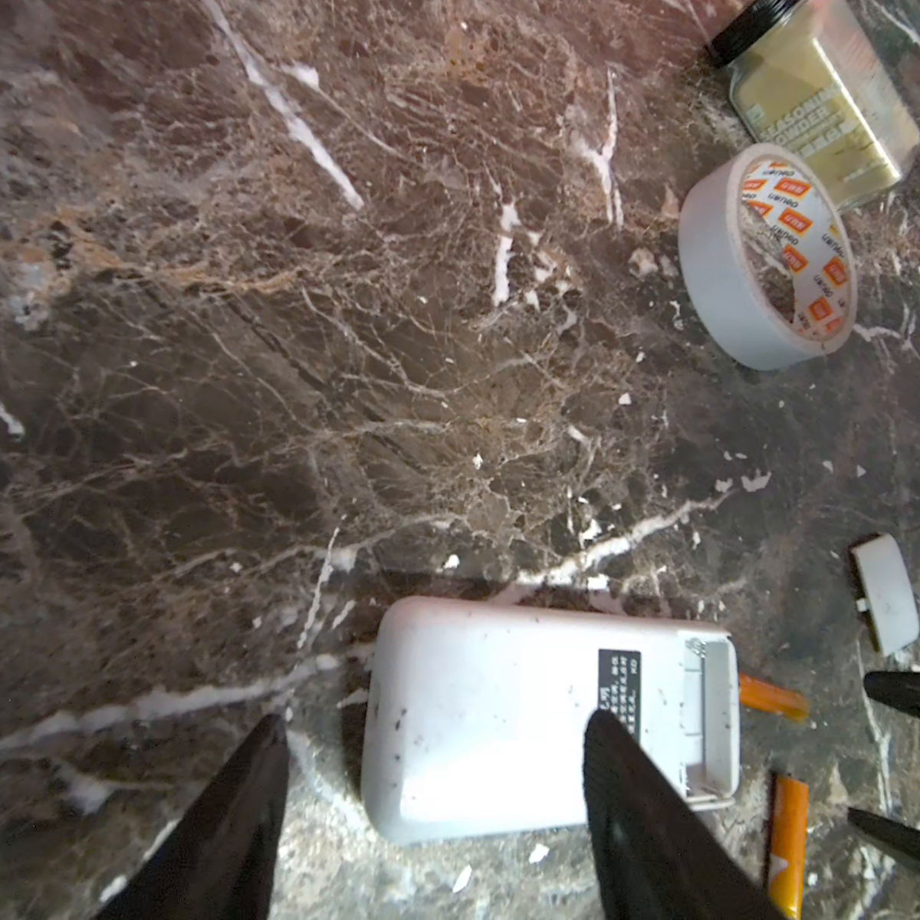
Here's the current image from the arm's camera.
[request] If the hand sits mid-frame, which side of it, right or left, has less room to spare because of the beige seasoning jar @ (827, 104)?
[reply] Right
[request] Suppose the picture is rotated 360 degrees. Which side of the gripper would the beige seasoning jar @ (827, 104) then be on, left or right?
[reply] Right
